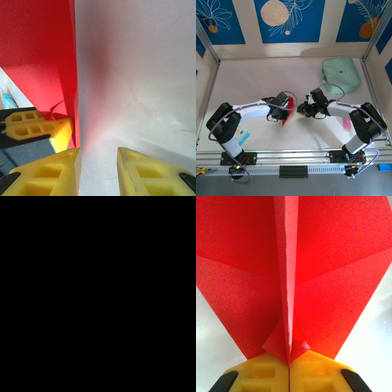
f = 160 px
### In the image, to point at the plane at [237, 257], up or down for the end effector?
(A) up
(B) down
(A) up

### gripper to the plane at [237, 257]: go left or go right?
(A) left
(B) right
(A) left

